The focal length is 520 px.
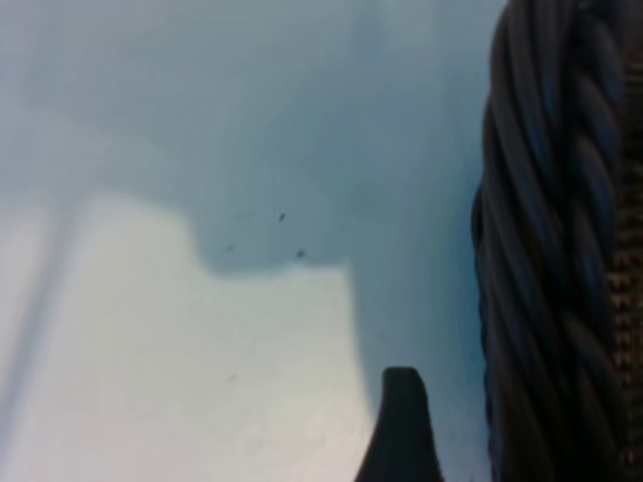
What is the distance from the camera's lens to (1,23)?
4.52 inches
